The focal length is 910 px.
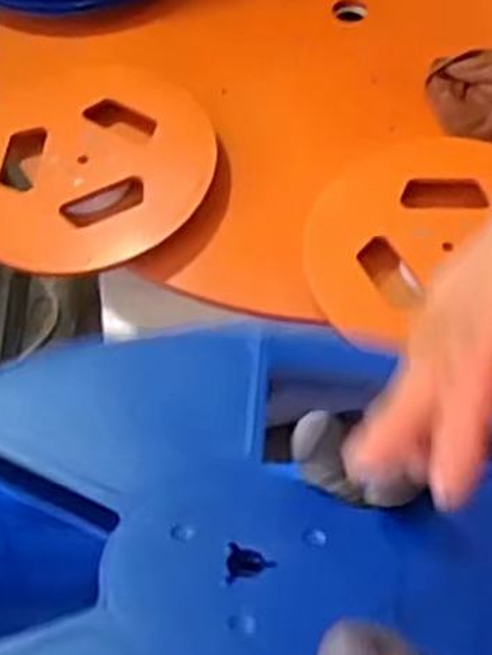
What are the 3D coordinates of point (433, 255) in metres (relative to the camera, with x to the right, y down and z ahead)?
(0.181, -0.070, 0.865)

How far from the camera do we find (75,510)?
0.369 m

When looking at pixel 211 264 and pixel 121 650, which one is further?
pixel 211 264

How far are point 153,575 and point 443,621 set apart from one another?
0.099 meters

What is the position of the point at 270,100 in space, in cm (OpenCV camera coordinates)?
(2.8, -26.0, 102.0)

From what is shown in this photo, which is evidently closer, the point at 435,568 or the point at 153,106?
the point at 435,568

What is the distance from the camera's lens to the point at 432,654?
295 millimetres

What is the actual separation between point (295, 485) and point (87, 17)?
914mm

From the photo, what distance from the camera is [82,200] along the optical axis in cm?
93.6

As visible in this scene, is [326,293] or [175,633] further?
[326,293]

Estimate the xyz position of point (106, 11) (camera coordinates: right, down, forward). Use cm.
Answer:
(-17.6, -39.8, 112.8)

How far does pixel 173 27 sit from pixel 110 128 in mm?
184

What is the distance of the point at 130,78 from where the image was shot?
1020mm

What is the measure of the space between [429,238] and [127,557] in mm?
613

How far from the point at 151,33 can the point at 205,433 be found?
79.0 centimetres

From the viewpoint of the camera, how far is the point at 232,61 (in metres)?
1.046

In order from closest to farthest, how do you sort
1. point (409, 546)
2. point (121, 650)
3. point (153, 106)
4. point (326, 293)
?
point (121, 650), point (409, 546), point (326, 293), point (153, 106)

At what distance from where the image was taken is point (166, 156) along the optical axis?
97.1 centimetres

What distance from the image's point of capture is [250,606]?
31.3cm

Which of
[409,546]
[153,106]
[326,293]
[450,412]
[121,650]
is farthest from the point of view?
[153,106]

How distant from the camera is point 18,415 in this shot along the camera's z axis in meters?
0.402

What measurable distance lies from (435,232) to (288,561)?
59.8 centimetres

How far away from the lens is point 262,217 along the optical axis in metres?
0.937
